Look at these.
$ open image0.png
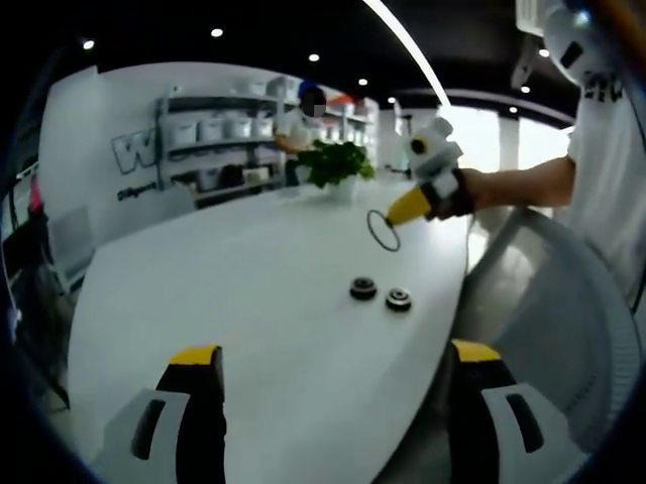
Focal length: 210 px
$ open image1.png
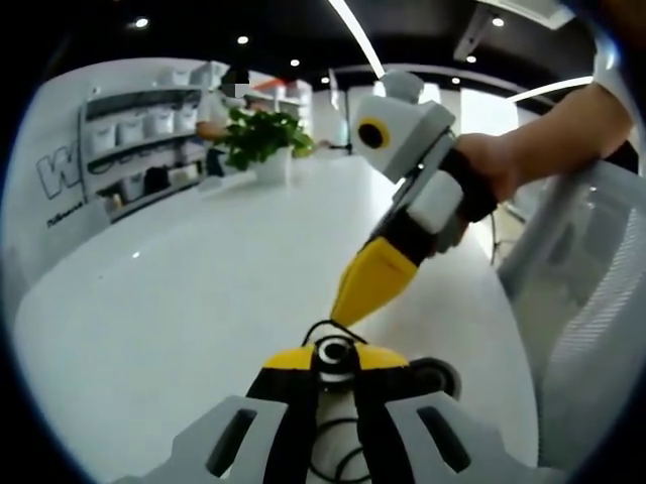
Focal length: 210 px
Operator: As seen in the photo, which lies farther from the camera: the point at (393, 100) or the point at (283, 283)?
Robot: point at (283, 283)
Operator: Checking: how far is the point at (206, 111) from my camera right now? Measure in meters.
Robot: 1.03
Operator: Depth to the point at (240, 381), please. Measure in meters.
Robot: 0.12
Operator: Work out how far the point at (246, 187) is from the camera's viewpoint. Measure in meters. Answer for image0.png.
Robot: 2.25
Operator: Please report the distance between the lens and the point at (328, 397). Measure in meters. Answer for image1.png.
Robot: 0.11
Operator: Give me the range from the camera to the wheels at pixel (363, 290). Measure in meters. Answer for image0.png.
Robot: 0.33
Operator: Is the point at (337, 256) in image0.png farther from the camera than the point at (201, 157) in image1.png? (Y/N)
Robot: N.
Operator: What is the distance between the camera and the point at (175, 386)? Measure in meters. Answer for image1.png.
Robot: 0.10
